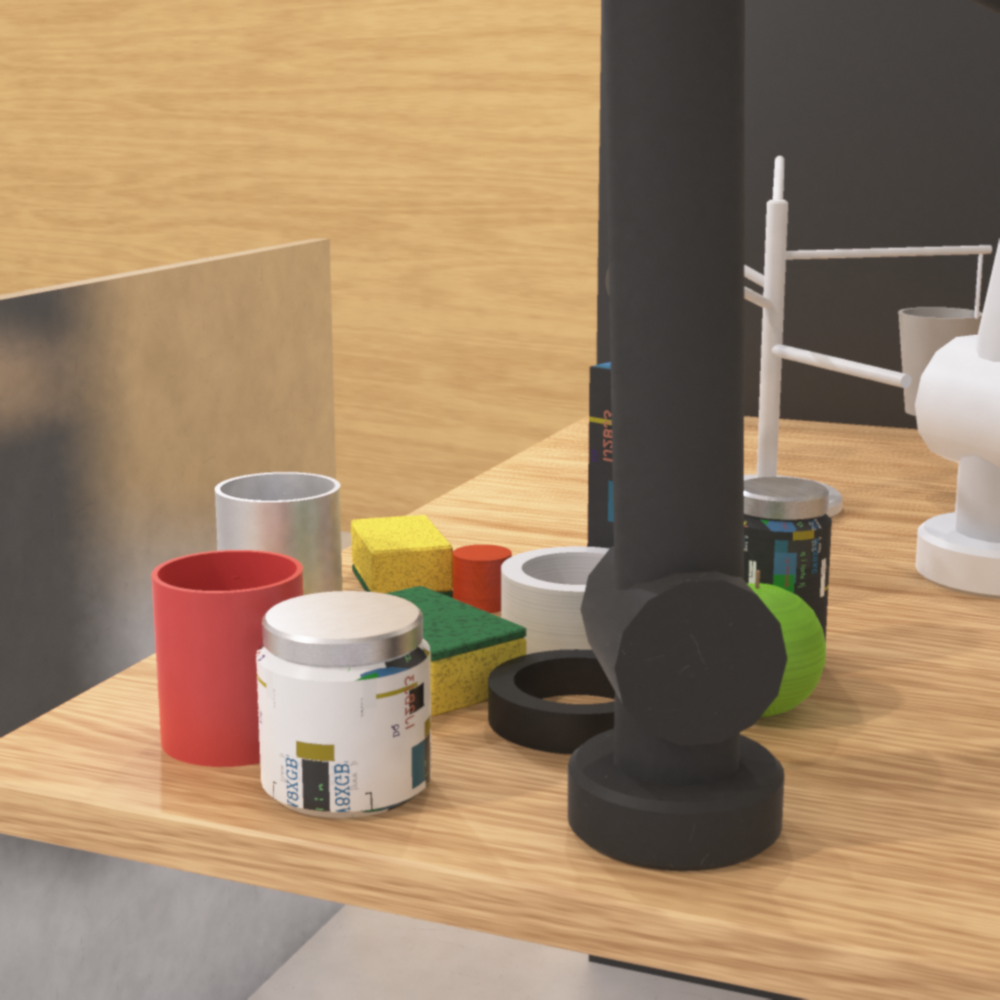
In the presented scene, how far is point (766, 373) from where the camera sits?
1393mm

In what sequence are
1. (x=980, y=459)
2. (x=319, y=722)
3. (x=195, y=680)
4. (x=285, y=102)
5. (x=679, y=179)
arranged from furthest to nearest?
(x=285, y=102), (x=980, y=459), (x=195, y=680), (x=319, y=722), (x=679, y=179)

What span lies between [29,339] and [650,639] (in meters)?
0.90

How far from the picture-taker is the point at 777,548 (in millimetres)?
994

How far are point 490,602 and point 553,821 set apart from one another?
0.33 meters

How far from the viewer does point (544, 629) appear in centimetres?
104.8

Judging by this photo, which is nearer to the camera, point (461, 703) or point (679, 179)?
point (679, 179)

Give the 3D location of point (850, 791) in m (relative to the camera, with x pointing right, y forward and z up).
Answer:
(0.182, 0.859, -0.151)

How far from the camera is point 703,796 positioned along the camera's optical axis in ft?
2.53

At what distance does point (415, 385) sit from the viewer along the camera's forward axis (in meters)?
3.79

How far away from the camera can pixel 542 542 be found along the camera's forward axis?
1321 millimetres

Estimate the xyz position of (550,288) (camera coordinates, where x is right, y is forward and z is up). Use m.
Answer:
(0.108, 3.536, 0.452)

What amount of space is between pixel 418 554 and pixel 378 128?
268.4 centimetres

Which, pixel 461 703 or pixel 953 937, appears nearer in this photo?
pixel 953 937

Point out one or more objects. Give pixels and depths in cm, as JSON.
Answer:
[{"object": "cylinder", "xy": [479, 575], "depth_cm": 113.9}, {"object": "mug", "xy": [215, 650], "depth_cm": 87.4}]

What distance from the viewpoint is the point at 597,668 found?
38.87 inches

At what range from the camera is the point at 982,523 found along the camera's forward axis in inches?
46.98

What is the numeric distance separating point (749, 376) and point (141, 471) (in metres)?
0.66
